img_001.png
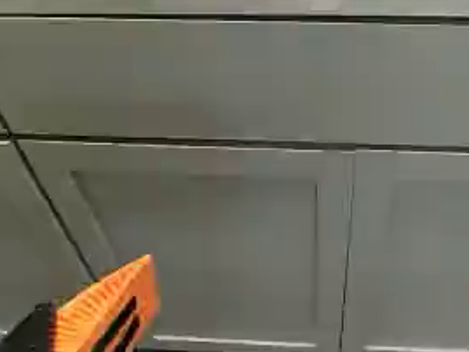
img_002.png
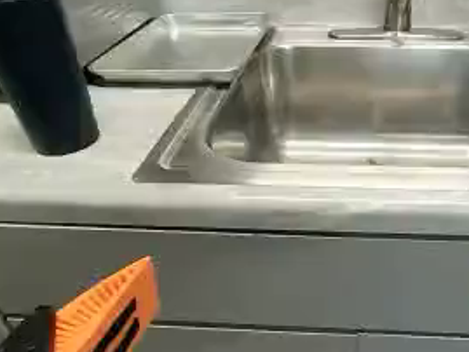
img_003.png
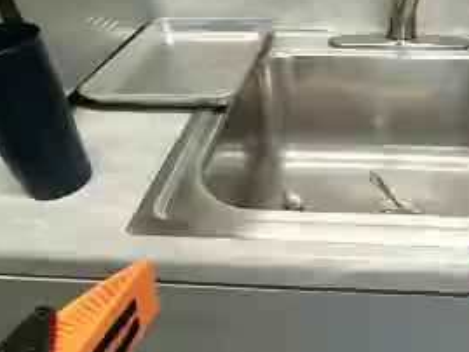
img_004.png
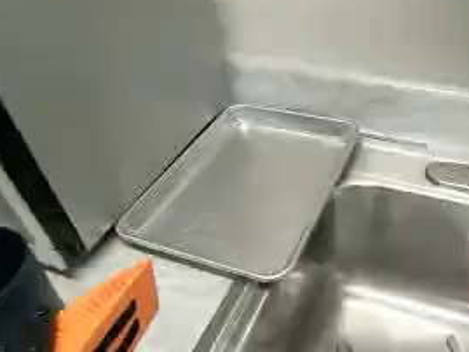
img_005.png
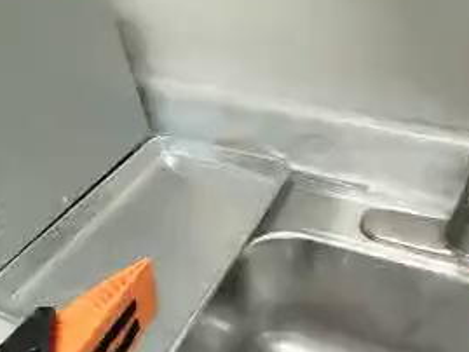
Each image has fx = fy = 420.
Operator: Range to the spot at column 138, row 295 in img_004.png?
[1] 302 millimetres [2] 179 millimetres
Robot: [2] 179 millimetres
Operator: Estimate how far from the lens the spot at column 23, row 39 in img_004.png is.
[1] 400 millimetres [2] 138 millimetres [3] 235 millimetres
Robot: [1] 400 millimetres
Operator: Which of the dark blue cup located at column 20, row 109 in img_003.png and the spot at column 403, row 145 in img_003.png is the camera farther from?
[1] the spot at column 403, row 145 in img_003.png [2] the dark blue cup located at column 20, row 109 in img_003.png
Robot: [1] the spot at column 403, row 145 in img_003.png
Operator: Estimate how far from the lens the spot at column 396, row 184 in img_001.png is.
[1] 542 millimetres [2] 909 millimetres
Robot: [1] 542 millimetres
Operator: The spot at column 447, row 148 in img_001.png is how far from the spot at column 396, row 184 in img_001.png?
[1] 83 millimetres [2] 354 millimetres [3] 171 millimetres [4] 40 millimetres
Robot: [1] 83 millimetres
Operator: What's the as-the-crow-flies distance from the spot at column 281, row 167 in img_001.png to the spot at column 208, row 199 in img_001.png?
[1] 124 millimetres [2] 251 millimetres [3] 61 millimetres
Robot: [1] 124 millimetres
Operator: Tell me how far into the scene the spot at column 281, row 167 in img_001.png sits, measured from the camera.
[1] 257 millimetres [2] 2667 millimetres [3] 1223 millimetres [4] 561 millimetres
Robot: [4] 561 millimetres
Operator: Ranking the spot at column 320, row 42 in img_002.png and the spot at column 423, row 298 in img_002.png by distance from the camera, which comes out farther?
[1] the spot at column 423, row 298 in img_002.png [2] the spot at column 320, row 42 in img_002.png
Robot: [2] the spot at column 320, row 42 in img_002.png
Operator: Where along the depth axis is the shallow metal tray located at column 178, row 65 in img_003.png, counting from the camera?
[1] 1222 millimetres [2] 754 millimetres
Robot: [2] 754 millimetres
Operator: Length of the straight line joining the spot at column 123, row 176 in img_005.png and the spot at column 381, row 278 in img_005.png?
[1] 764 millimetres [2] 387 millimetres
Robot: [2] 387 millimetres
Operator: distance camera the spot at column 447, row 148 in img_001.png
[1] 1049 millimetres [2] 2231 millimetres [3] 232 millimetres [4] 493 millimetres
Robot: [4] 493 millimetres
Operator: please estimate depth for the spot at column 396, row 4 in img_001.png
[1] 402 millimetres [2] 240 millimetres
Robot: [1] 402 millimetres
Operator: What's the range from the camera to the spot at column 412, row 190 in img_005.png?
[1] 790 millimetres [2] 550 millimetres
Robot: [2] 550 millimetres
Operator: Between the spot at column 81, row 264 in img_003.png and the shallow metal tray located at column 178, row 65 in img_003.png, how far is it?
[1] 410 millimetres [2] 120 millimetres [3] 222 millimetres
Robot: [1] 410 millimetres
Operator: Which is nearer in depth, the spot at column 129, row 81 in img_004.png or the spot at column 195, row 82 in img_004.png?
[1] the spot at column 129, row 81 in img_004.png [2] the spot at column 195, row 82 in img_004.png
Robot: [1] the spot at column 129, row 81 in img_004.png
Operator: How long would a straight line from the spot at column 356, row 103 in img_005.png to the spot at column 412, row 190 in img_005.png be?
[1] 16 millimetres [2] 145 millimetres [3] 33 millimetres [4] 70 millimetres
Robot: [2] 145 millimetres
